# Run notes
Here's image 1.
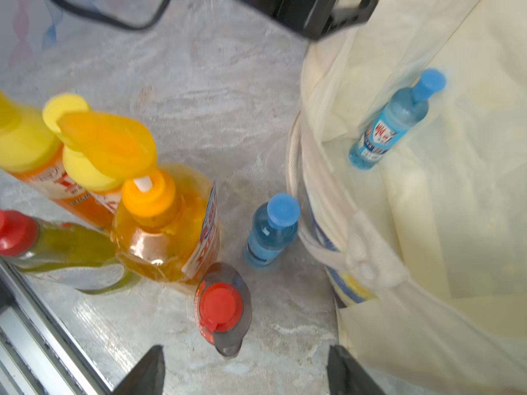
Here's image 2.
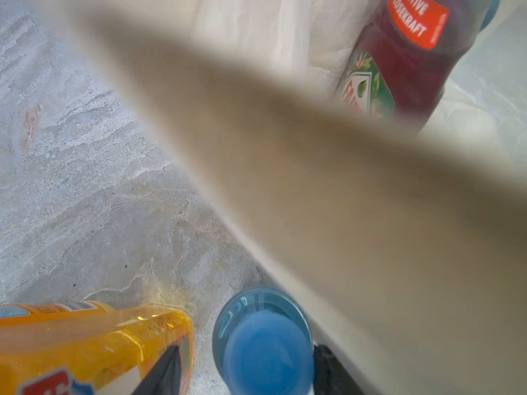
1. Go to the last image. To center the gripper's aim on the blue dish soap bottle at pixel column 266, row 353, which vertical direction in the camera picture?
up
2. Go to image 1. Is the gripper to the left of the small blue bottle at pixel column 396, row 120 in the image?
yes
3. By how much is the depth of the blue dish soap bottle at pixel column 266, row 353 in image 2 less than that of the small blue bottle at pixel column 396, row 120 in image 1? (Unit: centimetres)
25.3
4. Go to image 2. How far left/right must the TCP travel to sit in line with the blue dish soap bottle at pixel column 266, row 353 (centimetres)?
right 0.4
